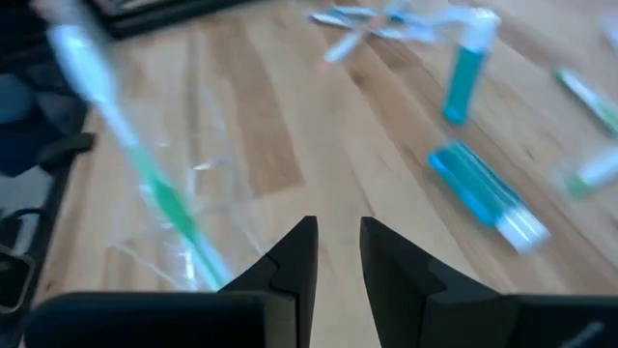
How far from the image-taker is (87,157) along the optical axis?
1.120ft

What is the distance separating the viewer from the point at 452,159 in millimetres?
242

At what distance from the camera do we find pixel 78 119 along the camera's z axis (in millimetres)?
391

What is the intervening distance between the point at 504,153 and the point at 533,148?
2.3 cm

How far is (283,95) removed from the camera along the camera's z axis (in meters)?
0.35

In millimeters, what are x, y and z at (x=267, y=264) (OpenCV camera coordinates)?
(-9, 20, 69)

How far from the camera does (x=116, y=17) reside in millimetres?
522

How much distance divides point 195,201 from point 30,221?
5.93 inches

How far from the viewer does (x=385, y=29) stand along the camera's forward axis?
40.0 centimetres

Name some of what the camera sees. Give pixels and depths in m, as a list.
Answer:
- green toothbrush (144, 169): 0.314 m

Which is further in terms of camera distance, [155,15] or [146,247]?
[155,15]

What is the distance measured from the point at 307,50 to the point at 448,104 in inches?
7.87

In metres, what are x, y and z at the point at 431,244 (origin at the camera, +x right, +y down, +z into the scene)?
(0.086, 0.048, 0.219)

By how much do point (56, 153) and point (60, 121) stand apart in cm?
69.8

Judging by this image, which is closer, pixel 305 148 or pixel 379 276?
pixel 379 276

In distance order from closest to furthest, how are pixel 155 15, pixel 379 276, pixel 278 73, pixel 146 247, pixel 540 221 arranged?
pixel 379 276, pixel 540 221, pixel 146 247, pixel 278 73, pixel 155 15

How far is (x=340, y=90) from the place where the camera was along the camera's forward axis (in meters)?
0.34

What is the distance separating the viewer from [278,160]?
11.48 inches
